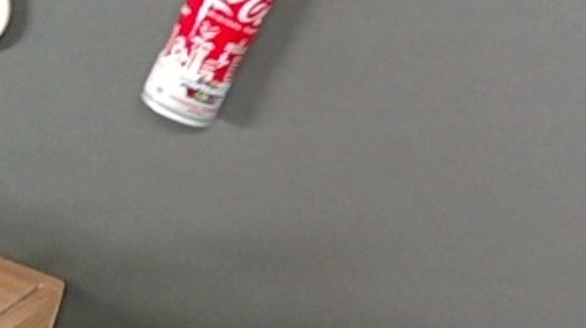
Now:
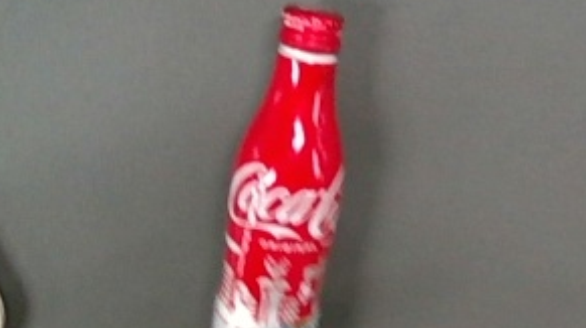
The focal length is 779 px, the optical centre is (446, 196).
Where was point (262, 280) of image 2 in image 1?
[196, 39]
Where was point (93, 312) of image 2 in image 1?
[71, 46]
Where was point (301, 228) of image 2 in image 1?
[234, 7]
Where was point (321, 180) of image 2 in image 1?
out of view
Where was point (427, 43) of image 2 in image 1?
out of view
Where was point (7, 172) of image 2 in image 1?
out of view
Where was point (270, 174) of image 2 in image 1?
out of view
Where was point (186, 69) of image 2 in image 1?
out of view
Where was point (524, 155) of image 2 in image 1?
[408, 31]
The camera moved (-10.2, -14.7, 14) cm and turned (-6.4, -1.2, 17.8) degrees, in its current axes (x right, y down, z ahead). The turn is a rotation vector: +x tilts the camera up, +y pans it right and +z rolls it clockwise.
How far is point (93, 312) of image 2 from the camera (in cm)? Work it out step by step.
In image 1: (71, 46)
Lens distortion: small
Without the rotation = (71, 46) rotated by (6.4, 1.2, -17.8) degrees = (42, 79)
Disparity in y = 79 − 312 = -233 px
Pixels from centre = 79 − 196 = -117 px
Depth = (focal length × move down − pixels from centre × move ahead) / disparity = (779 × (-14.7) − (-117) × 14) / (-233) = (-11451.3 − (-1638)) / (-233) = -9813.3 / (-233) = 42.1 cm
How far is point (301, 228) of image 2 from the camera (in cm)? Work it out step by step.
In image 1: (234, 7)
Lens distortion: small
Without the rotation = (234, 7) rotated by (6.4, 1.2, -17.8) degrees = (183, -11)
Disparity in y = -11 − 228 = -239 px
Pixels from centre = -11 − 196 = -207 px
Depth = (focal length × move down − pixels from centre × move ahead) / disparity = (779 × (-14.7) − (-207) × 14) / (-239) = (-11451.3 − (-2898)) / (-239) = -8553.3 / (-239) = 35.8 cm
